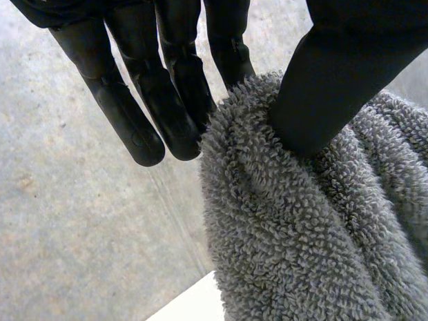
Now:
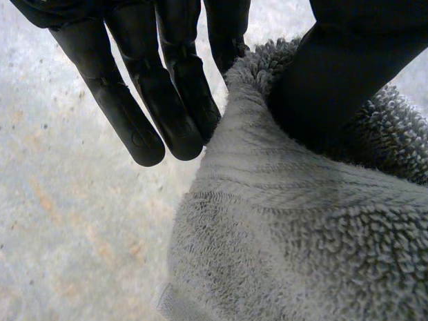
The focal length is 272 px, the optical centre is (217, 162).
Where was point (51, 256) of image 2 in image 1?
out of view
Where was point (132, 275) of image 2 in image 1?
[17, 209]
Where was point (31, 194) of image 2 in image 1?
out of view
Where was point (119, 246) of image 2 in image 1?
[5, 178]
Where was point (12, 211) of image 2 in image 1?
out of view
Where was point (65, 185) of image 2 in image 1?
out of view
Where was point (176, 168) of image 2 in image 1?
[84, 107]
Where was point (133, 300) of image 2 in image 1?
[15, 234]
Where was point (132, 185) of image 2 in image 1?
[29, 115]
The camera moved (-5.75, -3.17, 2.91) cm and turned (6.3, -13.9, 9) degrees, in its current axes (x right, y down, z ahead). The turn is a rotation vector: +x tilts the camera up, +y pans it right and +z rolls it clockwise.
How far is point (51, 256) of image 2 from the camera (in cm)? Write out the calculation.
In image 1: out of view, so can't triangulate
Depth by eye ≈ 54.9 cm
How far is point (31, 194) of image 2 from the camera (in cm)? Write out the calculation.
In image 1: out of view, so can't triangulate
Depth by eye ≈ 56.6 cm
